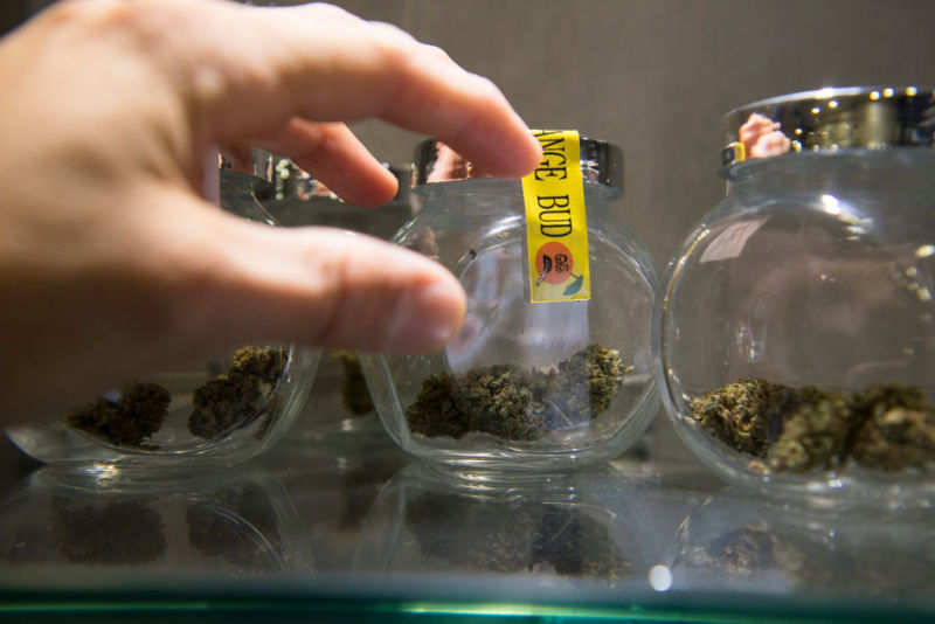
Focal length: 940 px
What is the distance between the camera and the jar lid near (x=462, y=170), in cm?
31 cm
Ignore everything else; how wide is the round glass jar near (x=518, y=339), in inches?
4 in
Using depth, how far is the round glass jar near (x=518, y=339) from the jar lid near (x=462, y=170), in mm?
59 mm
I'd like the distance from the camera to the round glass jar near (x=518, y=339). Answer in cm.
31 cm
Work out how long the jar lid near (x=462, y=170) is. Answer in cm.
7 cm
